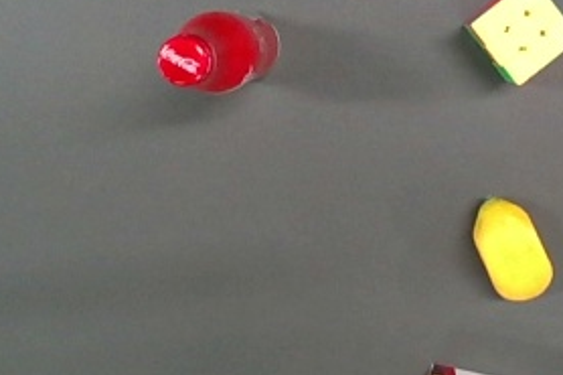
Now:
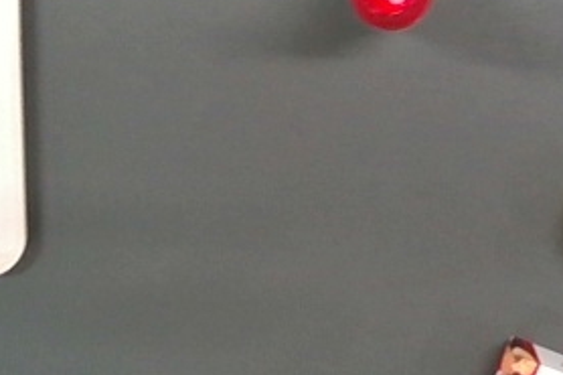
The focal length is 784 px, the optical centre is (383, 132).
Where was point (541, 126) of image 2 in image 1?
[419, 152]
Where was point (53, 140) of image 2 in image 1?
out of view
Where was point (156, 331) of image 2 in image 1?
out of view
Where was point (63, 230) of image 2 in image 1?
out of view
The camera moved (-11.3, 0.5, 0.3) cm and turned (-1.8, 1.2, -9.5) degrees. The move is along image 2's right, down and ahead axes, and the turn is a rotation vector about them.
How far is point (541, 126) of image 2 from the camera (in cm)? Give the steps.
Match in image 1: (419, 152)
Lens distortion: small
Without the rotation = (419, 152) rotated by (1.8, -1.2, 9.5) degrees = (401, 132)
Parallax in x = 401 − 541 = -140 px
Pixels from centre = 401 − 383 = 18 px
Depth = (focal length × move right − pixels from centre × move ahead) ÷ parallax = (784 × (-11.3) − 18 × 0.3) ÷ (-140) = (-8859.2 − 5.4) ÷ (-140) = -8864.6 ÷ (-140) = 63.3 cm
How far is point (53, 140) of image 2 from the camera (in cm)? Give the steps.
Match in image 1: out of view, so can't triangulate
Depth by eye ≈ 62.0 cm
